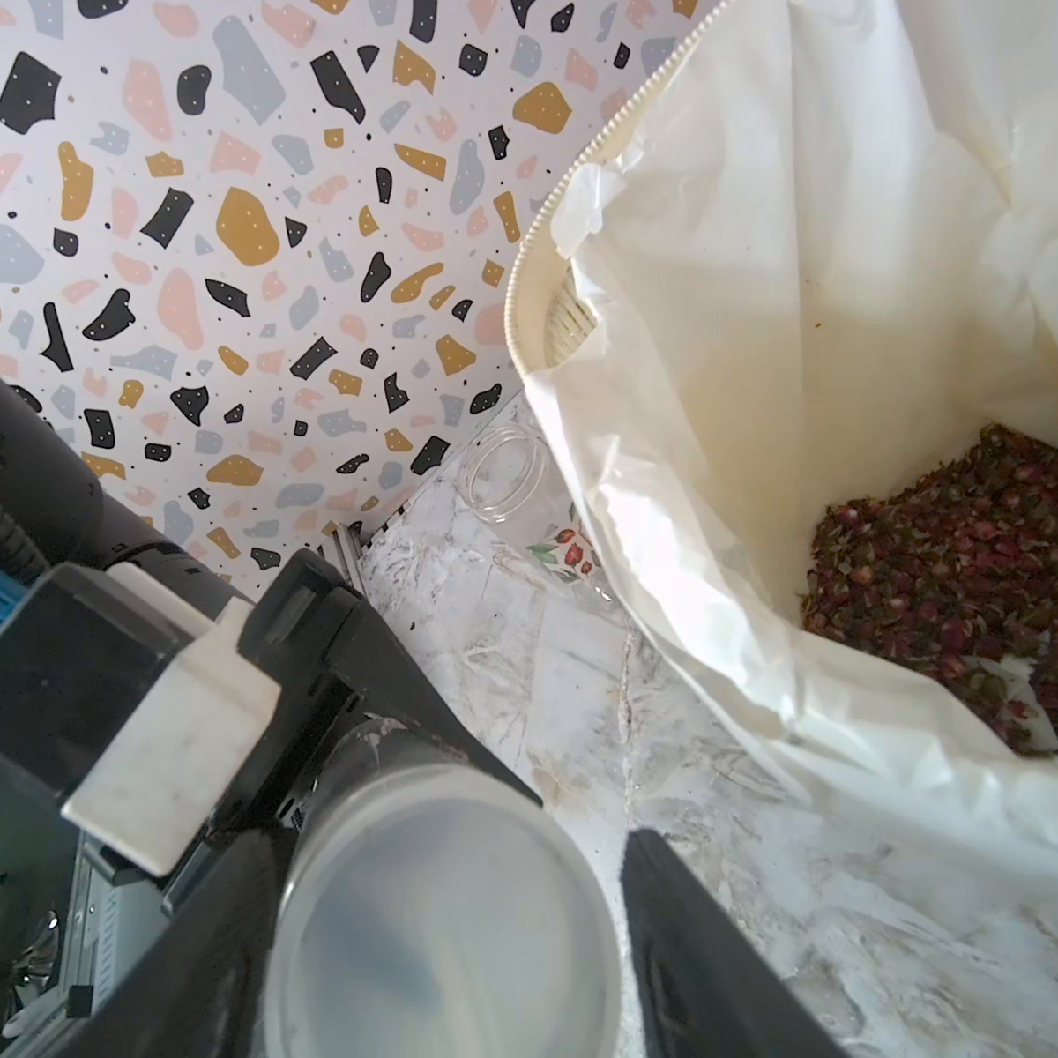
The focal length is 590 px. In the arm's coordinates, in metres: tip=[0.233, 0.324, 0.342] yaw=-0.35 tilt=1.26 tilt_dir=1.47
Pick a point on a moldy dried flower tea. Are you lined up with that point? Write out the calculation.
Moldy dried flower tea: at (1005, 597)
Going straight down, the gripper lands at: (855, 1004)
Error right in the image: about 0.135 m
Error up in the image: about 0.152 m
Image right, in the arm's axes = (cos(yaw), sin(yaw)) = (cos(-0.35), sin(-0.35)) = (0.939, -0.343)
Image up, in the arm's axes = (-sin(yaw), cos(yaw)) = (0.343, 0.939)
Move = error right * image right + error up * image up = 0.135 * (0.939, -0.343) + 0.152 * (0.343, 0.939) = (0.179, 0.096) m
Target = tip + move = (0.233, 0.324) + (0.179, 0.096) = (0.412, 0.420) m
Distance to move = sqrt(0.179^2 + 0.096^2) = 0.203 m
Lined up (within 0.02 m)? 0.203 >= 0.02, so no
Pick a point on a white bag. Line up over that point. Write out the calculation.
White bag: at (806, 227)
Going straight down, the gripper lands at: (855, 1004)
Error right in the image: about 0.112 m, after correcting for the viewing angle (in raw pixels, the point is left of the landing spot)
Error up in the image: about 0.226 m
Image right, in the arm's axes = (cos(yaw), sin(yaw)) = (cos(-0.35), sin(-0.35)) = (0.939, -0.343)
Image up, in the arm's axes = (-sin(yaw), cos(yaw)) = (0.343, 0.939)
Move = error right * image right + error up * image up = 0.112 * (0.939, -0.343) + 0.226 * (0.343, 0.939) = (0.183, 0.174) m
Target = tip + move = (0.233, 0.324) + (0.183, 0.174) = (0.416, 0.498) m
Distance to move = sqrt(0.183^2 + 0.174^2) = 0.253 m
Lined up before the move (within 0.02 m)? 0.253 >= 0.02, so no
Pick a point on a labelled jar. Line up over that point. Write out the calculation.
Labelled jar: at (531, 512)
Going straight down, the gripper lands at: (855, 1004)
Error right in the image: about -0.072 m
Error up in the image: about 0.236 m
Image right, in the arm's axes = (cos(yaw), sin(yaw)) = (cos(-0.35), sin(-0.35)) = (0.939, -0.343)
Image up, in the arm's axes = (-sin(yaw), cos(yaw)) = (0.343, 0.939)
Move = error right * image right + error up * image up = -0.072 * (0.939, -0.343) + 0.236 * (0.343, 0.939) = (0.013, 0.246) m
Target = tip + move = (0.233, 0.324) + (0.013, 0.246) = (0.246, 0.570) m
Distance to move = sqrt(0.013^2 + 0.246^2) = 0.246 m
Lined up before the move (within 0.02 m)? 0.246 >= 0.02, so no
